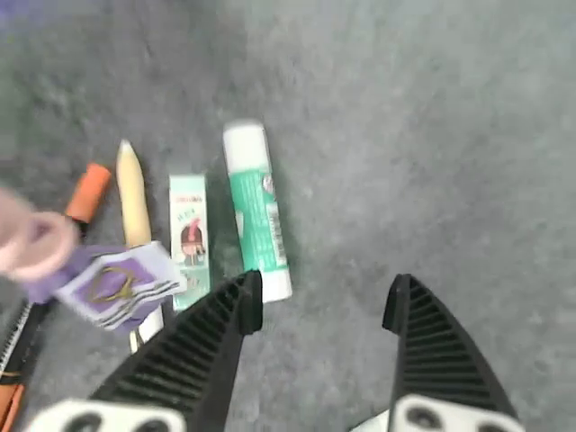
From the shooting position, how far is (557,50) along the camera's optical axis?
0.246 m

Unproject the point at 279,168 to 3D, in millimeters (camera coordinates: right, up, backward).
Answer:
(-9, 25, -208)

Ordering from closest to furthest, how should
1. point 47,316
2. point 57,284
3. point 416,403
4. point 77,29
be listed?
point 416,403 < point 57,284 < point 47,316 < point 77,29

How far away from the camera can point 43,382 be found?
17.9cm

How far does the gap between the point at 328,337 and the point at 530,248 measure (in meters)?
0.121

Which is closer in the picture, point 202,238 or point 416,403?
point 416,403

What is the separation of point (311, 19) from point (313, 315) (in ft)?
0.524

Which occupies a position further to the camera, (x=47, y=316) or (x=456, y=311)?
(x=456, y=311)

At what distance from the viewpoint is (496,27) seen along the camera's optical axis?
0.242 metres

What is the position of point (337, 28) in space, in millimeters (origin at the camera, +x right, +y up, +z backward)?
(22, 105, -226)

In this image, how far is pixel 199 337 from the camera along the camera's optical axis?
0.326 ft

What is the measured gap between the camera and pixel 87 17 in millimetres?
207

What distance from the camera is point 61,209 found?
7.48 inches

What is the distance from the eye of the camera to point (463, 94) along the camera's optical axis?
231 millimetres

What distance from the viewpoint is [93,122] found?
0.650ft

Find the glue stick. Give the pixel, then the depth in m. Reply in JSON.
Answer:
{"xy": [256, 211], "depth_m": 0.186}

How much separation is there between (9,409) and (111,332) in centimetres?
5.2

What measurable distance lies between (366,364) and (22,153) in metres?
0.193
